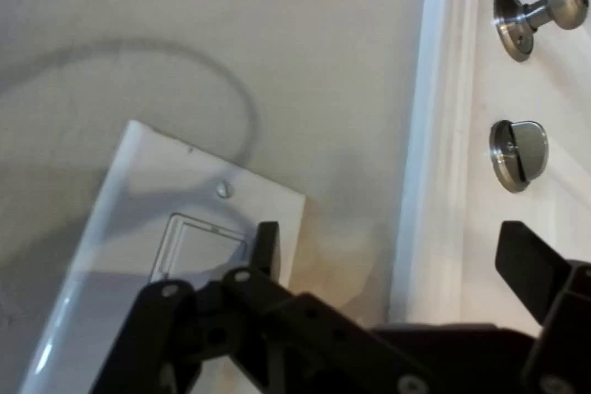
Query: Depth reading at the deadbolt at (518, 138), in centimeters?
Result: 32.9 cm
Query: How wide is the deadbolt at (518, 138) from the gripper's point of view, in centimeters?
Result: 4.8 cm
